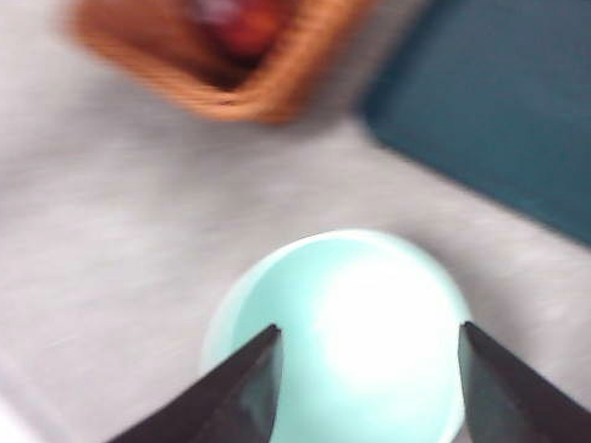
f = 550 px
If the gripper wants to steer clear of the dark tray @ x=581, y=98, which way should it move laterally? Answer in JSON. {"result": "left"}
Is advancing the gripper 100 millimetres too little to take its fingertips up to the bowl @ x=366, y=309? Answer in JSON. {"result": true}
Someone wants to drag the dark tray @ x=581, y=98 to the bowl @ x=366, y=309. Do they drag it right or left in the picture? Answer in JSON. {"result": "left"}
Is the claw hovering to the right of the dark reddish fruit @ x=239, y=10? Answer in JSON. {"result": true}
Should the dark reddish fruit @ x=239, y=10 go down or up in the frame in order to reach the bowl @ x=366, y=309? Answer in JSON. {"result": "down"}
